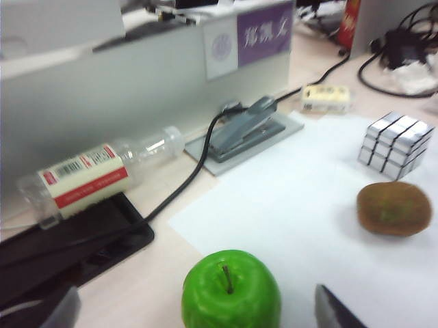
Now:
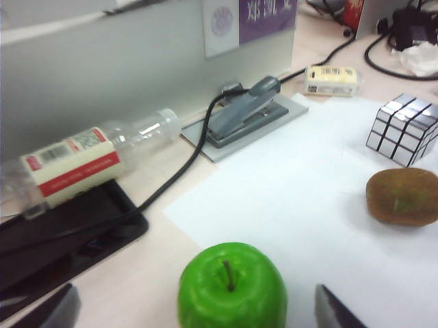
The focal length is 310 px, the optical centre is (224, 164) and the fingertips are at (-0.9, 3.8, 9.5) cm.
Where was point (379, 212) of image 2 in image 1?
[368, 222]
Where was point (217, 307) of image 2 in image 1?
[218, 307]
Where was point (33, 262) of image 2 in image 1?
[47, 269]
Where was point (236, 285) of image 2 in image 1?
[235, 288]
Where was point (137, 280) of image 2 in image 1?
[144, 285]
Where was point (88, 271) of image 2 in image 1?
[99, 277]
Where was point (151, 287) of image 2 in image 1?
[157, 291]
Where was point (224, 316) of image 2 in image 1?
[223, 315]
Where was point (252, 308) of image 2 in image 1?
[249, 308]
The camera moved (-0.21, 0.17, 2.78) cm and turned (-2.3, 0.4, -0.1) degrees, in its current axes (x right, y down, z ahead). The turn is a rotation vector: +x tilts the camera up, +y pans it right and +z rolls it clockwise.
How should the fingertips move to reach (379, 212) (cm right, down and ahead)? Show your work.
Same point in image 1: (368, 222)
Lens distortion: small
Without the rotation = (368, 222) rotated by (2.3, -0.4, 0.1) degrees = (364, 209)
Shift in x = 364 - 379 = -15 px
Pixels from centre = 364 - 224 = 140 px
Depth = (focal length * move right - pixels from centre * move ahead) / shift = (310 * (-0.21) - 140 * 2.78) / (-15) = (-65.1 - 389.2) / (-15) = -454.3 / (-15) = 30.3 cm
Right of the camera: about 15.0 cm
Down from the camera: about 4.6 cm
From the fingertips = (right, down, depth) - fingertips = (15.0, 4.6, 30.3) - (-0.9, 3.8, 9.5) = (15.9, 0.8, 20.8) cm
Between the fingers? no
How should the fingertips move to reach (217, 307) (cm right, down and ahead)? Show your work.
Same point in image 1: (218, 307)
Lens distortion: small
Without the rotation = (218, 307) rotated by (2.3, -0.4, 0.1) degrees = (216, 292)
Shift in y = 292 - 307 = -15 px
Pixels from centre = 292 - 164 = 128 px
Depth = (focal length * move down - pixels from centre * move ahead) / shift = (310 * 0.17 - 128 * 2.78) / (-15) = (52.7 - 355.84) / (-15) = -303.14 / (-15) = 20.2 cm
Right of the camera = (x - centre x) * depth / focal length = (217 - 224) * 20.2 / 310 = -0.5 cm
Down from the camera = (y - centre y) * depth / focal length = (307 - 164) * 20.2 / 310 = 9.3 cm
From the fingertips = (right, down, depth) - fingertips = (-0.5, 9.3, 20.2) - (-0.9, 3.8, 9.5) = (0.4, 5.5, 10.7) cm
Between the fingers? no
